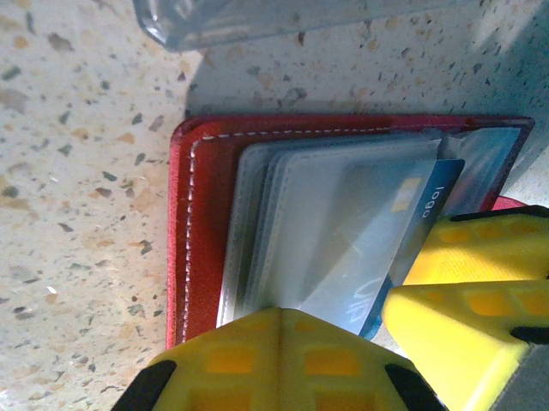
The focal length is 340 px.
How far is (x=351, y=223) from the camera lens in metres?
0.090

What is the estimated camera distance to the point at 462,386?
90 millimetres

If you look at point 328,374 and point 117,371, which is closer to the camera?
point 328,374

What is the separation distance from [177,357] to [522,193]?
22.6 cm

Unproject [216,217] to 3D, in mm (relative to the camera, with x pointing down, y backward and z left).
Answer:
(3, -68, 12)

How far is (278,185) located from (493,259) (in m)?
0.095

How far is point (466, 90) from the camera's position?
107mm

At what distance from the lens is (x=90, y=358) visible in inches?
3.02

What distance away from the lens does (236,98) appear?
0.063 m

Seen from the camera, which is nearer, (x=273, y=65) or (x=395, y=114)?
(x=273, y=65)

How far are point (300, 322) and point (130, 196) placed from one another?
0.049 meters

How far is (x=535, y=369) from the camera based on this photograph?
0.081m

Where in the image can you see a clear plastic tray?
(258,17)

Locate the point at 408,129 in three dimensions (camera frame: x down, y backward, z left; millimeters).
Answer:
(-21, -93, -38)

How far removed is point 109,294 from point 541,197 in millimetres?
283

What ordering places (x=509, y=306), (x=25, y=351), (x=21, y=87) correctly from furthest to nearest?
(x=509, y=306)
(x=25, y=351)
(x=21, y=87)

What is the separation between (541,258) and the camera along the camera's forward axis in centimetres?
11.4

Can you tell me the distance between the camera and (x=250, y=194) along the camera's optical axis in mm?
68
